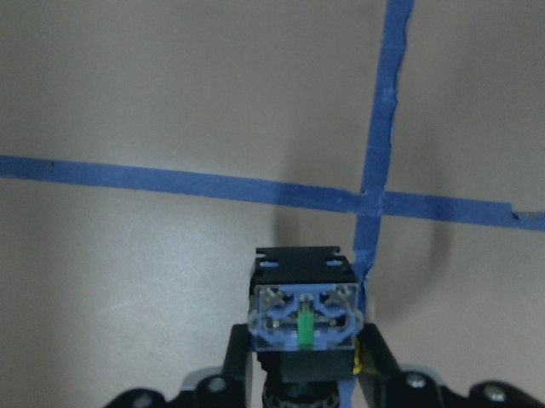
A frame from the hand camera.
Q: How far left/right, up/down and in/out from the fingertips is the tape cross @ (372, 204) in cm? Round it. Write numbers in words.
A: Right by three centimetres, up by six centimetres, forward by one centimetre
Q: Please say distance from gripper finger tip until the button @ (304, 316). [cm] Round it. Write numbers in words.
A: Three centimetres
